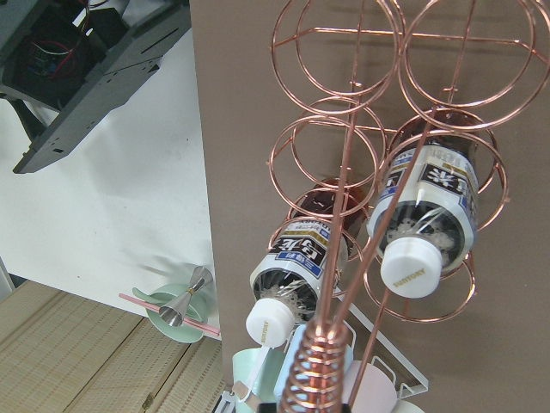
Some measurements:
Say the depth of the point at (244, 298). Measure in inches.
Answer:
24.4 inches
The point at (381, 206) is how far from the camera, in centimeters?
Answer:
29.5 centimeters
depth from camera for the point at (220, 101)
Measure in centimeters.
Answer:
46.4 centimeters
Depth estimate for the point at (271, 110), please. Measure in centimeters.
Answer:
44.7 centimeters
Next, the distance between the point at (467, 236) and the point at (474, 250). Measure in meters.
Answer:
0.201 meters
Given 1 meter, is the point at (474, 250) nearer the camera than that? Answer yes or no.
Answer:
yes
